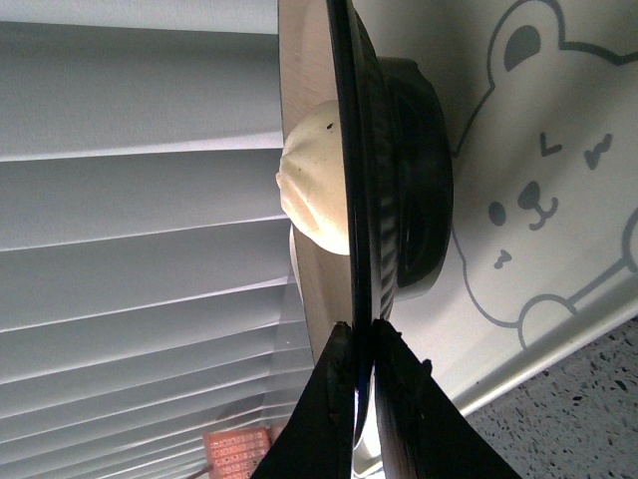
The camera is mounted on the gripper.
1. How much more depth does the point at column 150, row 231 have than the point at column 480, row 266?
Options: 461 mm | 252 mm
252 mm
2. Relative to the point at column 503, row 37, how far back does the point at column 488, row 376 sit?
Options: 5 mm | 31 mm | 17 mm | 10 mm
31 mm
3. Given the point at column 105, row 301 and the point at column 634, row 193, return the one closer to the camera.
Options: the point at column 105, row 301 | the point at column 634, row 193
the point at column 634, row 193
